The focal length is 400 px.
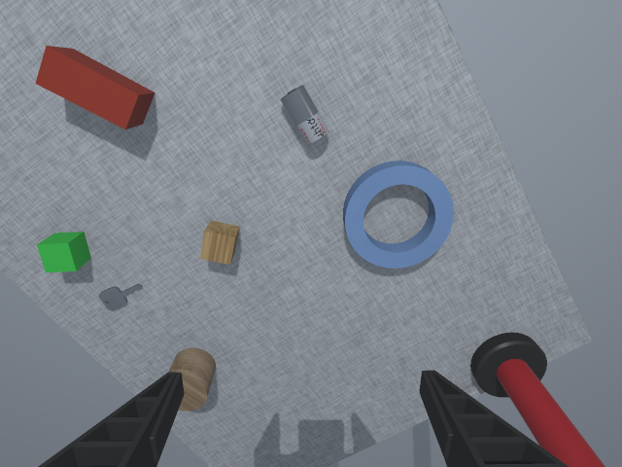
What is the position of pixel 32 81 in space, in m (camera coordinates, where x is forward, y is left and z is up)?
(0.384, 0.268, 0.146)

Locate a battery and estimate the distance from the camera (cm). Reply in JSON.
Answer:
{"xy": [304, 115], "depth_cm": 37.6}

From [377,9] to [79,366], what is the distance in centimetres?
146.7

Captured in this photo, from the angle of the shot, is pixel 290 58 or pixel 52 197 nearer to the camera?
pixel 290 58

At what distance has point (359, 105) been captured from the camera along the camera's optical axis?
1.308ft

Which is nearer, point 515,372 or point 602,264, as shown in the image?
point 515,372

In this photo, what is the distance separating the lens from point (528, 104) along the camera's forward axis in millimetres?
1072

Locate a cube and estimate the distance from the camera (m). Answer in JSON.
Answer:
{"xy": [64, 252], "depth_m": 0.416}

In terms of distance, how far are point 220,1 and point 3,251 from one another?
1.185 feet

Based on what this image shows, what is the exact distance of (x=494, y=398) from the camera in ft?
4.78

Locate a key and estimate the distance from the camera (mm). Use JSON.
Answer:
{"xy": [117, 297], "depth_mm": 470}

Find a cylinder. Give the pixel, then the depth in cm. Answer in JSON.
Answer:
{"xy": [194, 377], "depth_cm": 46.1}

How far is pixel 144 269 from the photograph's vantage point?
0.46 meters

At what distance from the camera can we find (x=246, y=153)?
0.41 meters

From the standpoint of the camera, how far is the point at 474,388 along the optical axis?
1.732ft

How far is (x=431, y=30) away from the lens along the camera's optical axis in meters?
0.38

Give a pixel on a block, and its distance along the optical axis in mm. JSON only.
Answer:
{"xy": [220, 242], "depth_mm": 415}

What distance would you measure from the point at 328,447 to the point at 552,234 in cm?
100.6

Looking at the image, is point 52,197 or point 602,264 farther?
point 602,264

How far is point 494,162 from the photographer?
0.42 m

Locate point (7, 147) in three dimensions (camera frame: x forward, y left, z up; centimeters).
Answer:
(40.6, 31.0, 8.8)

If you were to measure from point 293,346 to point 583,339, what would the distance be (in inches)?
14.66
